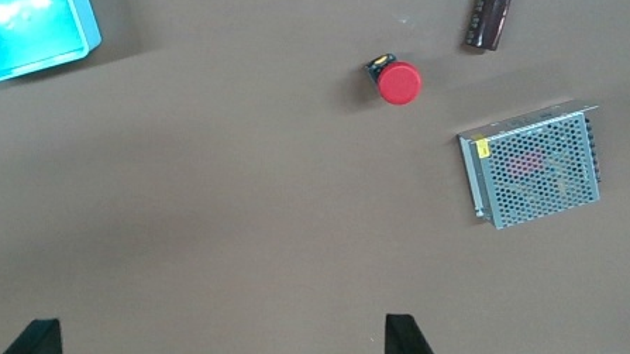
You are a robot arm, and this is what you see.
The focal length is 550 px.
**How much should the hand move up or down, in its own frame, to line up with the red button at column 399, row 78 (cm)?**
7.4 up

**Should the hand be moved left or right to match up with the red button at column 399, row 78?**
right

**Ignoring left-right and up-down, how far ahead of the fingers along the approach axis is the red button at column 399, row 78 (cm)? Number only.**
33.0

